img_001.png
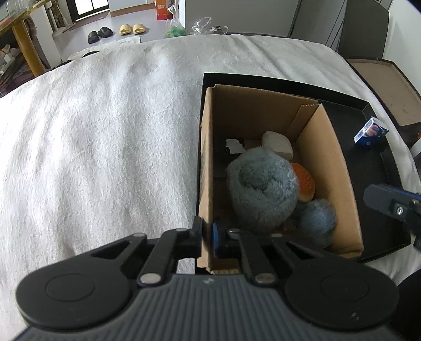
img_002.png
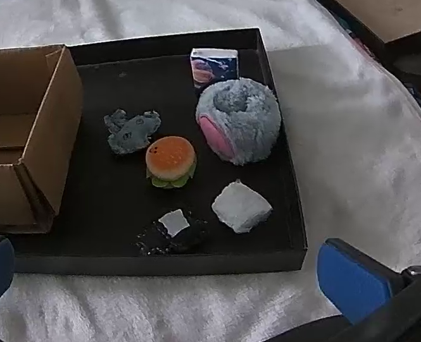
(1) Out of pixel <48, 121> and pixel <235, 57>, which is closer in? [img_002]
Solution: Pixel <48, 121>.
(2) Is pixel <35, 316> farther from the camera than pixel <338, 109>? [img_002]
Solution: Nope.
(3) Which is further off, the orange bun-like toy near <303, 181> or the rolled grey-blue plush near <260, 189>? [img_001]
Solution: The orange bun-like toy.
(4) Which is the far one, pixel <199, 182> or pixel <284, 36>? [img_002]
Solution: Pixel <284, 36>.
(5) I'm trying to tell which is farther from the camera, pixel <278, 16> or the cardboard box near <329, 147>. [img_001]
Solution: Pixel <278, 16>.
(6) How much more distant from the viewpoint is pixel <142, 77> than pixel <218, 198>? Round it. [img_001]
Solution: 0.13 metres.
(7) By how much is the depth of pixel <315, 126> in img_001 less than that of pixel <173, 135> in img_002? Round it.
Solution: 0.29 metres.
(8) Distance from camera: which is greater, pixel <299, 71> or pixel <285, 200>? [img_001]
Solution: Pixel <299, 71>.
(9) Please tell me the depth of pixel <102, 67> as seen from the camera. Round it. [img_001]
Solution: 0.38 metres.
